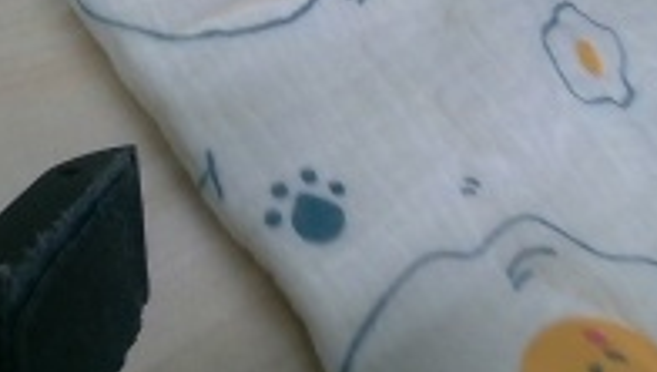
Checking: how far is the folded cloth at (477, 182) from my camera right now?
14.5 cm
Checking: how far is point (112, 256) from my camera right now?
8.5 cm
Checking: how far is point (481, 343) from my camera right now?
13.0 cm
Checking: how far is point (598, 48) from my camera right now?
16.8 cm
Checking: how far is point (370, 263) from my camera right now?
13.2 cm
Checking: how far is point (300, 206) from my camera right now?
13.4 cm
